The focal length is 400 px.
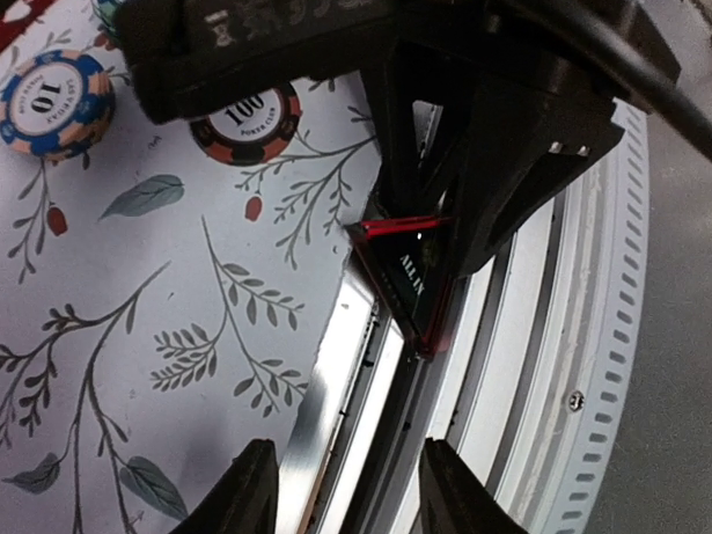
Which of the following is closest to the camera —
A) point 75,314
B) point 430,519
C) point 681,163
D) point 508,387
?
point 430,519

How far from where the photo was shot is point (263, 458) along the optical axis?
0.083 m

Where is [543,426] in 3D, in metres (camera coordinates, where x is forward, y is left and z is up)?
(0.157, -0.085, -0.073)

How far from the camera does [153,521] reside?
0.105 metres

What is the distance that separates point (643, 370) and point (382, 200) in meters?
0.185

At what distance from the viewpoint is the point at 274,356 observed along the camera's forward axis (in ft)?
0.413

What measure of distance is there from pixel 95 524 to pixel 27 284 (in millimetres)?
87

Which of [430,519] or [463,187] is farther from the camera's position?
[463,187]

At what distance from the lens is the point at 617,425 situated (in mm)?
175

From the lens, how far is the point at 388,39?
0.218 feet

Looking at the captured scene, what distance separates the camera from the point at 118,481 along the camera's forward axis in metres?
0.103

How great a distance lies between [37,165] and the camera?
0.341 feet

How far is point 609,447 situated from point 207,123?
246 mm

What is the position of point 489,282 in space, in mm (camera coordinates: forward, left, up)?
(157, -55, -6)

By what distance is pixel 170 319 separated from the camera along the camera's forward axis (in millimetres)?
116

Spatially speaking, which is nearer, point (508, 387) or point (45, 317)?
point (45, 317)

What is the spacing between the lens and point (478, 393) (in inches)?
5.87

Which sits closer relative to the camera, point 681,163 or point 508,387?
point 508,387

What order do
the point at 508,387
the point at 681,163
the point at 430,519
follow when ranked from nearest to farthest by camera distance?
the point at 430,519, the point at 508,387, the point at 681,163

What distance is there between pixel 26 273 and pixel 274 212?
9.1 centimetres

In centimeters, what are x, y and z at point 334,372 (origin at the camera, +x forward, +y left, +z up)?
(13.7, 0.8, -3.7)

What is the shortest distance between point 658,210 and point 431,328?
191 millimetres

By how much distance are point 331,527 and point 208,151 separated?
0.479 feet
